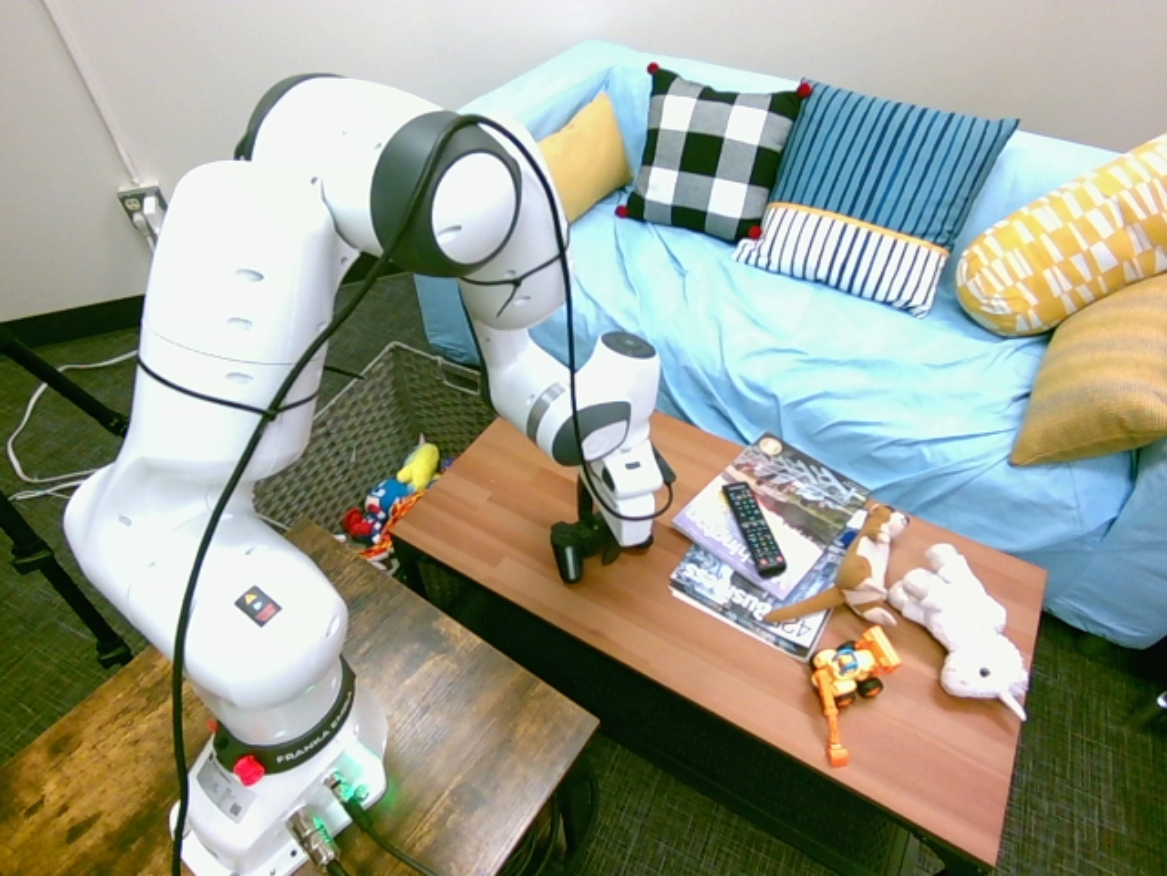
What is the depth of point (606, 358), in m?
0.869
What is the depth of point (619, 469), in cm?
93.8
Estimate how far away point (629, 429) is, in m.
0.887
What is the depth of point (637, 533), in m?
0.972
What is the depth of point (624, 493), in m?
0.932
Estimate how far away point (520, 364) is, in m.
0.882
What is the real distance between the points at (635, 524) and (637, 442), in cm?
10.7
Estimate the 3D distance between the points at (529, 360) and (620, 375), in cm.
11.3
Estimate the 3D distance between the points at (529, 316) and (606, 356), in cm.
21.9
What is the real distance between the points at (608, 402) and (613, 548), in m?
0.279
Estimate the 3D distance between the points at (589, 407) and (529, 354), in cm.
10.8
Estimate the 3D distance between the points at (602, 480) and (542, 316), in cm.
39.2
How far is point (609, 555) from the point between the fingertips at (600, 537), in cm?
5.4
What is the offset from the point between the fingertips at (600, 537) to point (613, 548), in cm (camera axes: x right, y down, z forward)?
1.7, 0.7, -6.3
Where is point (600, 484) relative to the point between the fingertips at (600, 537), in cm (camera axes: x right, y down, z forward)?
-0.2, -8.5, -9.1
